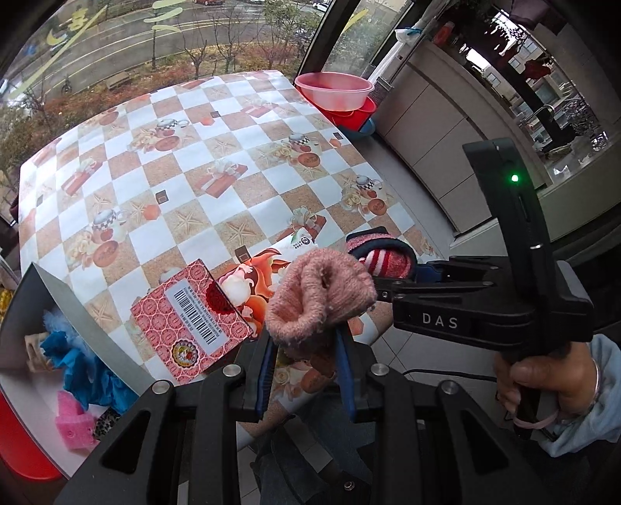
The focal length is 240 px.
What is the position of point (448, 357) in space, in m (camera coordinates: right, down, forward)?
(0.839, 0.534, 1.131)

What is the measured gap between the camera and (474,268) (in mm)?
150

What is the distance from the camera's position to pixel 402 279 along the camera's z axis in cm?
16.9

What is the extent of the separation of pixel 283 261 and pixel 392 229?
0.939 feet

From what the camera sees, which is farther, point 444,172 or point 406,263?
point 444,172

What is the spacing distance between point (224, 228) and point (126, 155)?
0.273 meters

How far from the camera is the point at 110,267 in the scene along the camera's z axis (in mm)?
276

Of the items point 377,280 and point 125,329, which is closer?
point 377,280

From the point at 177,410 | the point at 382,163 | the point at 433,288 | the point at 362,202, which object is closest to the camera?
the point at 177,410

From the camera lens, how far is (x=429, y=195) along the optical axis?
1.495 m

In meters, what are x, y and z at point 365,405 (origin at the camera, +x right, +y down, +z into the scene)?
(0.020, 0.045, 0.066)

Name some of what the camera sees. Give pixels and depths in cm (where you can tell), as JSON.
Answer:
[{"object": "checked tablecloth", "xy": [193, 175], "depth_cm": 37.2}, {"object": "red carton", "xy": [190, 322], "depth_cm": 16.8}, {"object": "printed snack bag", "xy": [248, 283], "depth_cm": 28.0}, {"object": "pale pink knitted glove", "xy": [318, 295], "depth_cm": 9.8}, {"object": "open grey box", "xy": [65, 306]}]

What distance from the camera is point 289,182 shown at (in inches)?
17.04

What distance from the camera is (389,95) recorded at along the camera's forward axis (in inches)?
47.31

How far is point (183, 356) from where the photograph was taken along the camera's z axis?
158mm

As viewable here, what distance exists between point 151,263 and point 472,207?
1.650 meters

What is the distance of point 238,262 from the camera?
1.152 ft

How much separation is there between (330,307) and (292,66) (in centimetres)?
148.4
